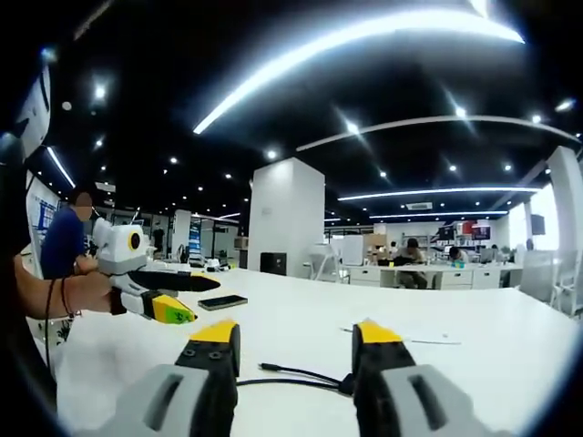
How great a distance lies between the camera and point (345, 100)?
6.309 ft

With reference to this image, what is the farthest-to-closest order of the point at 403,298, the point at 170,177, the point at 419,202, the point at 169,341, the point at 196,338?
the point at 419,202 → the point at 170,177 → the point at 403,298 → the point at 169,341 → the point at 196,338

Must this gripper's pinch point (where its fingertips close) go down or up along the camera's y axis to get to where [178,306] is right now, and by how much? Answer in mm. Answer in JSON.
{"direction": "down", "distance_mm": 21}

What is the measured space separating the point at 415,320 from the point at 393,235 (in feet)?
19.11

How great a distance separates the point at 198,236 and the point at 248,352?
5.13 metres

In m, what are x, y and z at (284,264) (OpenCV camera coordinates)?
(-0.145, 0.485, 2.856)

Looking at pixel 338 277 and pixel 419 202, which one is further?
pixel 419 202

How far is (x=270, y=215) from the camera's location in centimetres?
321.2

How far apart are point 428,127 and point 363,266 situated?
2.39m

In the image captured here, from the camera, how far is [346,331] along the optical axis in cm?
40.2

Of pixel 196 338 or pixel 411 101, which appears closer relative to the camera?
pixel 196 338

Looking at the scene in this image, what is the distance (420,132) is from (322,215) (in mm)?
2369

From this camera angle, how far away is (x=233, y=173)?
3.95 metres

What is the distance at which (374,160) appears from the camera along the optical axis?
3327 millimetres

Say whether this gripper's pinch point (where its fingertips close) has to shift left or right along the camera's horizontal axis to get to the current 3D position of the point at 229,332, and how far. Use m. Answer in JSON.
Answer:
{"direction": "left", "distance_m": 0.047}

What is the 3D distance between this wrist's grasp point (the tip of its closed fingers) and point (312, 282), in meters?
1.00

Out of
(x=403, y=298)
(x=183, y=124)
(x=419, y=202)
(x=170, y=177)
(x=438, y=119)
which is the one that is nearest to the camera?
(x=403, y=298)

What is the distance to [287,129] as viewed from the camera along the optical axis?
2.61 meters

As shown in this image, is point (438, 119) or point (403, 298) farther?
point (438, 119)

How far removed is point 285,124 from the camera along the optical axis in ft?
8.12

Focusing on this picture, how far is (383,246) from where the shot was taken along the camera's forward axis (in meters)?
2.91

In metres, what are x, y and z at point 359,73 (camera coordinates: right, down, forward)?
(0.703, -1.721, 1.447)

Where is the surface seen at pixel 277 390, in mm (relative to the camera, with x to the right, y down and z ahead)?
(-23, 213, 193)

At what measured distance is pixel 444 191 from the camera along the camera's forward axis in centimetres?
396.8

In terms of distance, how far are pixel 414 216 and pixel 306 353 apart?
5.96 m

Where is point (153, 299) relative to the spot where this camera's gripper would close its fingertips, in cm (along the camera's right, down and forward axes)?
(-16.1, 1.6, 2.7)

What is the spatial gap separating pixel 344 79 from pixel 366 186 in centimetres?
319.7
